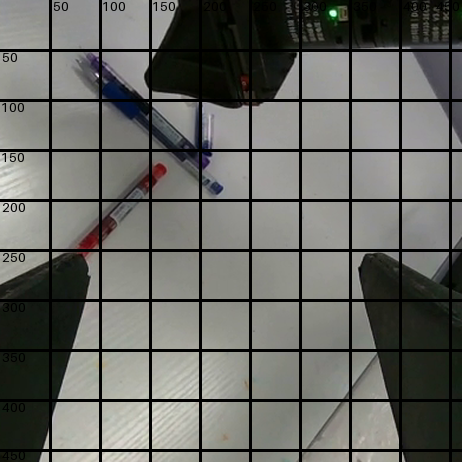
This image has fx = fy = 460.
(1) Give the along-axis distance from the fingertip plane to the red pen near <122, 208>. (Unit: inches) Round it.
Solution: 4 inches
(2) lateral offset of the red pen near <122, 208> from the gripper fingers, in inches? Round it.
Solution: left: 3 inches
